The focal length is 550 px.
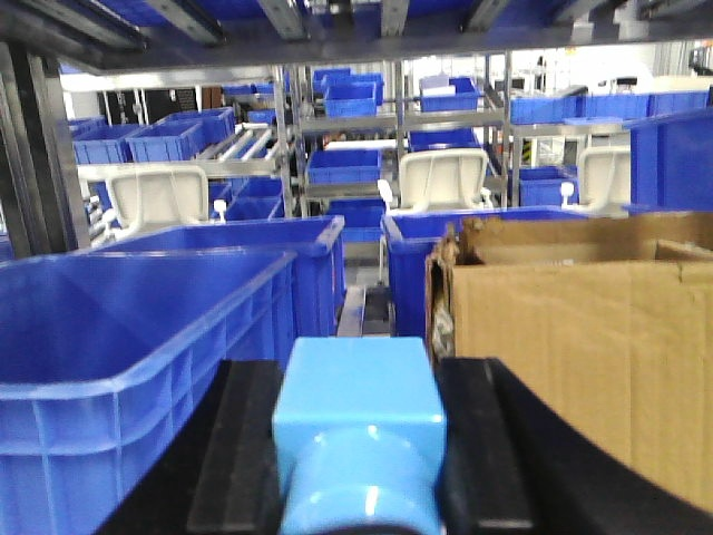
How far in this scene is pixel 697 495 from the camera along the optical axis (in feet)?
1.107

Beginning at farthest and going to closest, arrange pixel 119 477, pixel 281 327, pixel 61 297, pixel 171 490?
1. pixel 61 297
2. pixel 281 327
3. pixel 119 477
4. pixel 171 490

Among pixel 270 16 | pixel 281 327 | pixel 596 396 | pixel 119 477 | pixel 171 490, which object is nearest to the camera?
pixel 171 490

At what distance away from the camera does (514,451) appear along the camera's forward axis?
87mm

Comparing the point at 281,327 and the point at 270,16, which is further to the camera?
the point at 270,16

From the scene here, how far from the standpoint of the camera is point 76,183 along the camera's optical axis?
3.045 ft

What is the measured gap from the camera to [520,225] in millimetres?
607

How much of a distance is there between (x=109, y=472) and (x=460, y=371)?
214mm

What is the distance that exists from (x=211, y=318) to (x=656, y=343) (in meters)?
0.268

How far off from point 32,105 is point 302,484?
945 mm

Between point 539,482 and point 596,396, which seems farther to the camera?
point 596,396

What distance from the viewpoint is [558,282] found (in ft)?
1.097

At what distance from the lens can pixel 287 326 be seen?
0.593 metres

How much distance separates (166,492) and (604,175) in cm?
211.6

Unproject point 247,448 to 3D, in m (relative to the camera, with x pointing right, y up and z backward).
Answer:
(-0.017, -0.030, -0.084)

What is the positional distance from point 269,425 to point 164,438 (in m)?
0.226

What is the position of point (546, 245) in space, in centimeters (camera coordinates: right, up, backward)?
(20.2, 0.7, -60.1)

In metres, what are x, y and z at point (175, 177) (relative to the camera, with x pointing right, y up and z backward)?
(-0.738, 0.300, -2.219)

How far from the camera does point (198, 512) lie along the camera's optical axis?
0.235 feet

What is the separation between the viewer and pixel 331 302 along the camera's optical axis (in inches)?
29.96

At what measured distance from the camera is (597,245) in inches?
23.23

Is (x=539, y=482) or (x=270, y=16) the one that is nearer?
(x=539, y=482)

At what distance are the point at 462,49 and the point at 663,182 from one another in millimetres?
384
